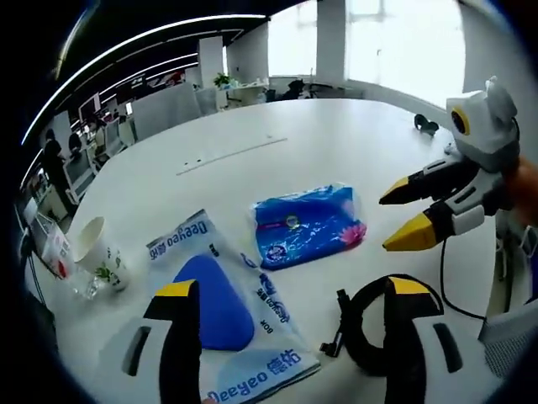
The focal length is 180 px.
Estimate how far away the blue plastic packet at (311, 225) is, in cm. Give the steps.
Physical size ≈ 12.5 cm
Edge pixels: (255, 237), (356, 216)
Size in pixels = √((356 - 255)² + (237 - 216)²) = 103 px
Distance = focal length × physical size / size in pixels = 180 × 12.5 / 103 = 21.8 cm
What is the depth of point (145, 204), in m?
0.27
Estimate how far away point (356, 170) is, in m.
0.33
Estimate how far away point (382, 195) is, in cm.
27.3
